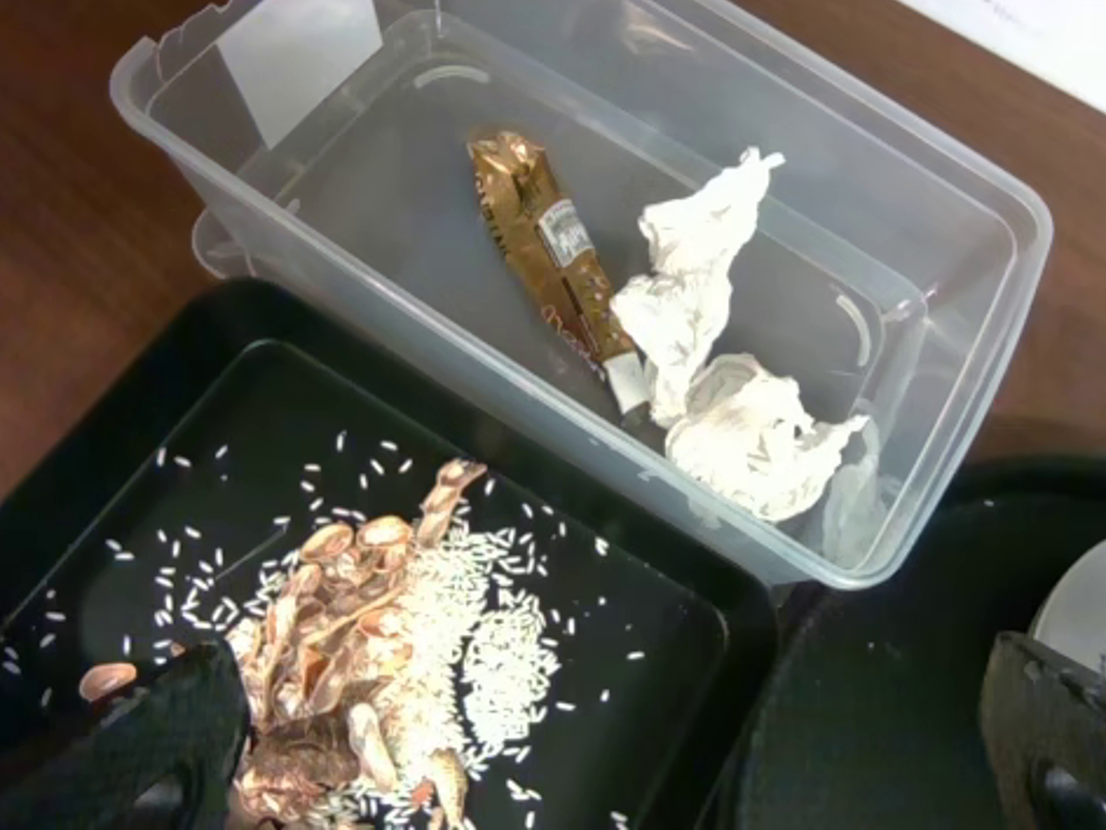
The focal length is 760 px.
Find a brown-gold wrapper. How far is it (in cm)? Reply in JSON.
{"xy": [537, 230], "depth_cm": 35.6}
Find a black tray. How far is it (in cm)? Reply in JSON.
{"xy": [256, 383], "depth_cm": 33.3}
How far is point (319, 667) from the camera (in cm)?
29.0
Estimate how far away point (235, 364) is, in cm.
33.4
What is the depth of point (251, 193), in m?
0.26
